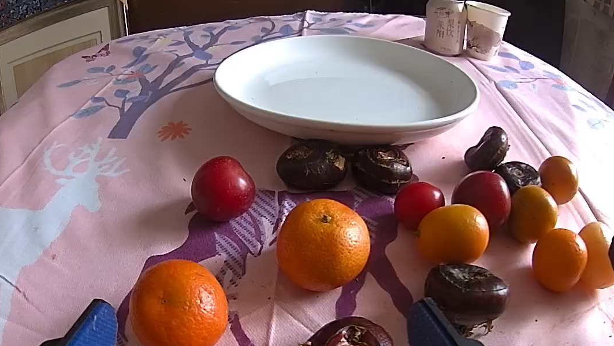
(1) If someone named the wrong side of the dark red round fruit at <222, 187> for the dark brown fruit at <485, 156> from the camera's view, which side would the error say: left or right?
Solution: left
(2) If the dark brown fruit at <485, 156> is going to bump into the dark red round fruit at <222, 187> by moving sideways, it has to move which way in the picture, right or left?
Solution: left
